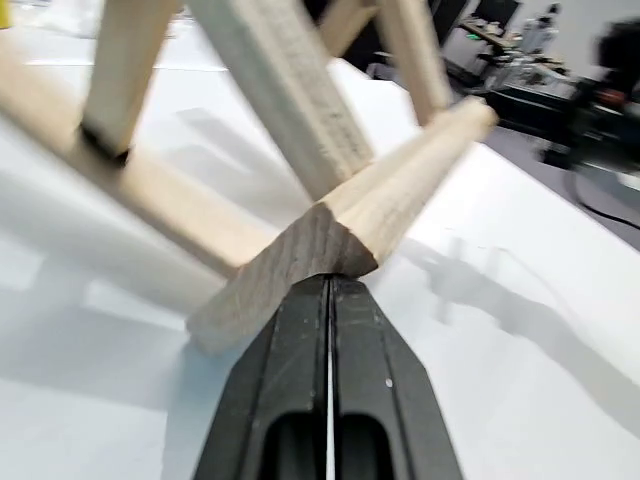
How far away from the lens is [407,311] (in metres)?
0.256

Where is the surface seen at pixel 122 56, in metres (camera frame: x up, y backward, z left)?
(0.081, -0.120, 0.081)

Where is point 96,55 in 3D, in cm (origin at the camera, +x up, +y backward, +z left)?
(8.4, -12.2, 9.4)

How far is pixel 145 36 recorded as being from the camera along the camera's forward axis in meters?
0.114

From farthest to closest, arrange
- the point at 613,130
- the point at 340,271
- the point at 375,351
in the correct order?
the point at 613,130
the point at 340,271
the point at 375,351

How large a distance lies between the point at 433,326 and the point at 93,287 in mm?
244

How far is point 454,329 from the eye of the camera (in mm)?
261

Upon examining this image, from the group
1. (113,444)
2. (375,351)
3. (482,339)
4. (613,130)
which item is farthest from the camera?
(482,339)

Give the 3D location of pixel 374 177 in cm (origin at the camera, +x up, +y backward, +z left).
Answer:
(3.2, -11.4, -1.8)

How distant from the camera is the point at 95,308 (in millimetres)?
175

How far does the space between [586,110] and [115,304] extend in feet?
1.094

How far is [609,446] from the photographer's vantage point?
23.5cm

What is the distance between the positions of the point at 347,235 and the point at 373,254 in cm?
1.0

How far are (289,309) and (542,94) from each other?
264mm

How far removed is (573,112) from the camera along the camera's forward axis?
216 millimetres

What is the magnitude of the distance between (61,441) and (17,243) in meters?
0.127

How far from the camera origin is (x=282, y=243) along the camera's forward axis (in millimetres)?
105

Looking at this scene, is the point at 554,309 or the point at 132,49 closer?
the point at 132,49

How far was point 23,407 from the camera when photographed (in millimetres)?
136

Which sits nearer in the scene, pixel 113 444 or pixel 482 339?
pixel 113 444

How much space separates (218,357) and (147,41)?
0.508 ft

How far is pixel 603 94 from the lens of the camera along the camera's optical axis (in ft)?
0.663

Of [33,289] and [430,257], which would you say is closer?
[33,289]
